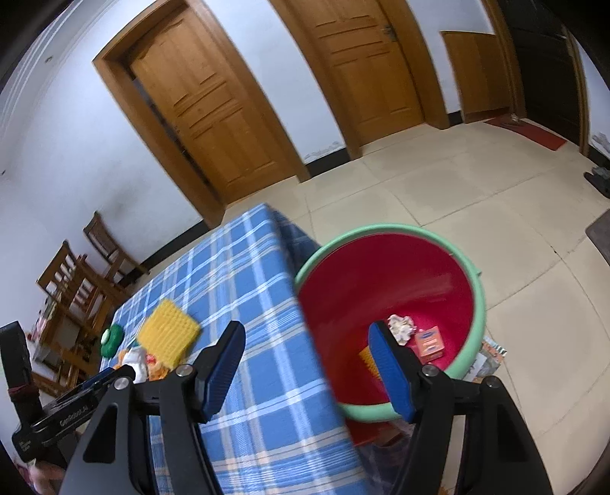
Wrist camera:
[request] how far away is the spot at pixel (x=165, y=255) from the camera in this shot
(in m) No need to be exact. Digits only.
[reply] 2.1
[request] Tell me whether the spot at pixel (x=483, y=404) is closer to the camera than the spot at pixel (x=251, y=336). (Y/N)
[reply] Y.
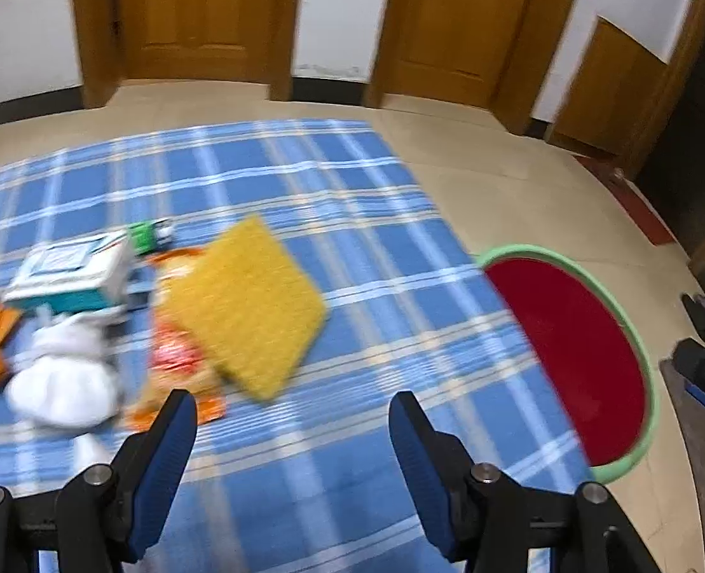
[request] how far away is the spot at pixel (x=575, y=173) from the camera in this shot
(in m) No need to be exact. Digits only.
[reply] 1.9
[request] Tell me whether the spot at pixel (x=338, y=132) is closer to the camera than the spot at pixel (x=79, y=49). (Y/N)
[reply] Y.
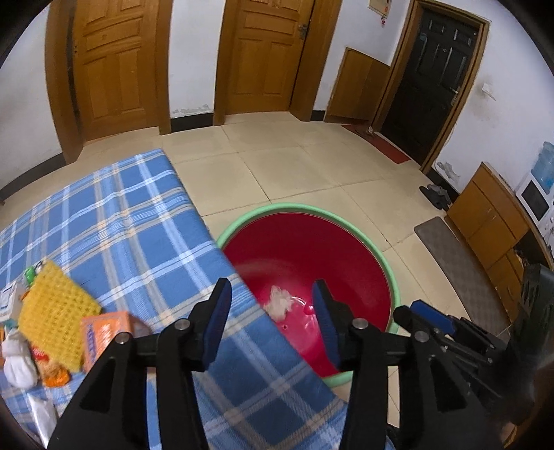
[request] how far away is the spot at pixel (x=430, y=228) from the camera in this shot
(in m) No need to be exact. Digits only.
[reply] 1.2
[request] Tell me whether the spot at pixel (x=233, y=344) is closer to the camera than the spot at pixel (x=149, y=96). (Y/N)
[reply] Y.
